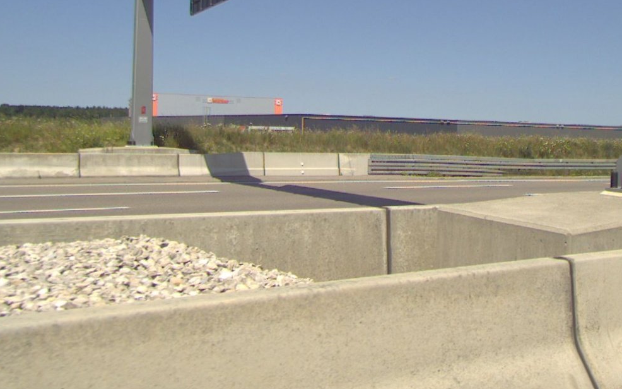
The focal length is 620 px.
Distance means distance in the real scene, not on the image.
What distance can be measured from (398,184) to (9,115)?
15491 millimetres

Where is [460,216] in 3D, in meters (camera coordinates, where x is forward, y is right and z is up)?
(5.42, 1.31, -0.19)

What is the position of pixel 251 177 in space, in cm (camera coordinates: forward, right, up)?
(2271, -217, 64)

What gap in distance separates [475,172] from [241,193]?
1622 centimetres

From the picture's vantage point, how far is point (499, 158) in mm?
30870

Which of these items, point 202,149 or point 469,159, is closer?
point 202,149

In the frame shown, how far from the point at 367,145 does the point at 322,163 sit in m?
5.15

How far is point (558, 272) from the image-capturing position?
12.3 feet

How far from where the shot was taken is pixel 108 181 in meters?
19.2

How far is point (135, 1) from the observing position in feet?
79.9

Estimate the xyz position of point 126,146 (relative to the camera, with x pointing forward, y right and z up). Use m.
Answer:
(24.31, -7.16, 1.80)

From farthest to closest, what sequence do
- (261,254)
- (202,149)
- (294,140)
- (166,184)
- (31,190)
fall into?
(294,140), (202,149), (166,184), (31,190), (261,254)

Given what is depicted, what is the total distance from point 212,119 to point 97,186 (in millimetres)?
11707

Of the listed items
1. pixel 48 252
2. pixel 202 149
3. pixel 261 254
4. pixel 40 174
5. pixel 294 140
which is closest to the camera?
pixel 48 252

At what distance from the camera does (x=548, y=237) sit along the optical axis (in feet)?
15.0

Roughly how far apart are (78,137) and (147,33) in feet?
15.6

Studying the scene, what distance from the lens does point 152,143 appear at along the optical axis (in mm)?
24759

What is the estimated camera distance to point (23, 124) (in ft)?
80.1

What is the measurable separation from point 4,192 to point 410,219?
12264 mm

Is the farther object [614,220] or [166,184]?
[166,184]

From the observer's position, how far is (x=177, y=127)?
88.7 feet

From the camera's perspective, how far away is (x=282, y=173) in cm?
2453

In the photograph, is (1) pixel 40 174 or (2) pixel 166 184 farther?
(1) pixel 40 174
